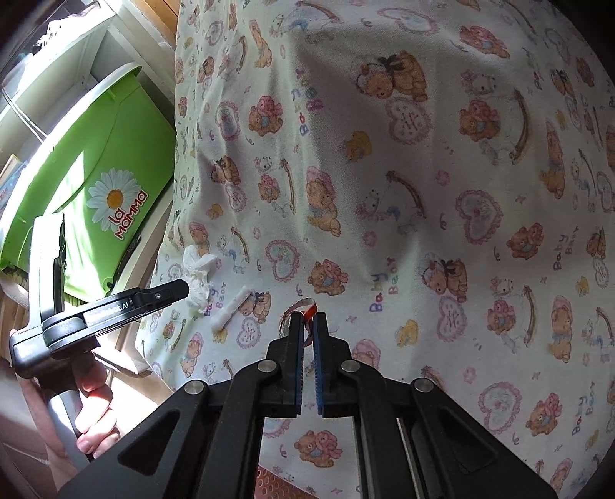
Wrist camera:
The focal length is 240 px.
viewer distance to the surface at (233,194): 20 cm
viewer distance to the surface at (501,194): 10 cm
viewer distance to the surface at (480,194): 11 cm
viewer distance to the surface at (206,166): 20 cm
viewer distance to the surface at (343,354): 9 cm
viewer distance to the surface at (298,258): 20 cm
